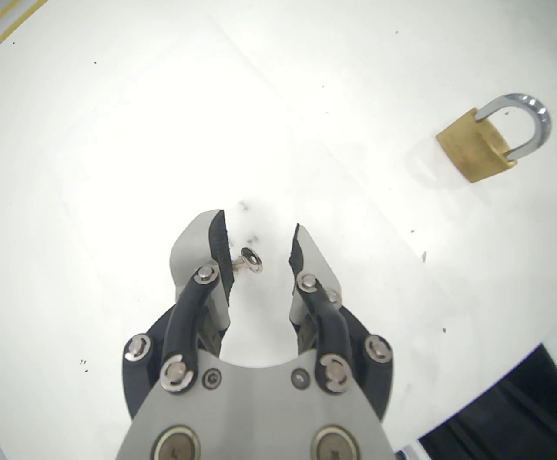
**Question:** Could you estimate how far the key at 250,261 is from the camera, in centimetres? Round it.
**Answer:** Estimated at 15 centimetres.

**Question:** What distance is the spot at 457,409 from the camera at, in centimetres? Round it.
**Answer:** Maybe 14 centimetres.

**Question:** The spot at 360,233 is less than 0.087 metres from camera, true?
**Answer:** No.

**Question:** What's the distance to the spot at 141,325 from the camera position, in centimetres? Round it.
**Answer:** Depth: 16 centimetres.

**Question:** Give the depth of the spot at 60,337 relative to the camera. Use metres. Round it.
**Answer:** Roughly 0.16 metres from the viewpoint.

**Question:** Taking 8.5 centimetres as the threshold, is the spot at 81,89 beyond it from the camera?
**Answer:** Yes.

